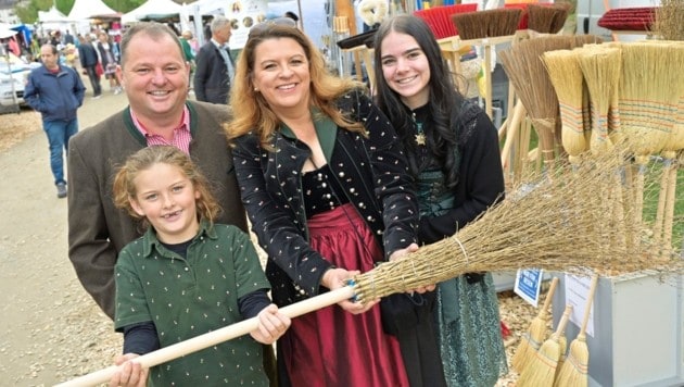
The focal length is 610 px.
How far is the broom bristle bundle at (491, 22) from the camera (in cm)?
321.3
